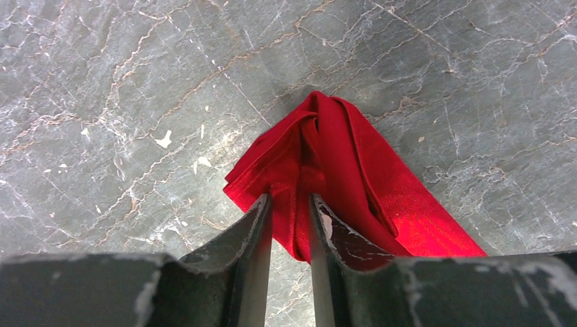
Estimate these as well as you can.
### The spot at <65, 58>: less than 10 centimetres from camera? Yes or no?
No.

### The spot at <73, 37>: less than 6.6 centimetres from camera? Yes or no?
No.

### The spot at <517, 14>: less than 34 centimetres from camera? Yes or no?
Yes.

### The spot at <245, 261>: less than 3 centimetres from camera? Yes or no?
No.

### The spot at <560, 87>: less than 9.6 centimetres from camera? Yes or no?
No.

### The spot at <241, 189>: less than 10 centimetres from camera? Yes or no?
No.

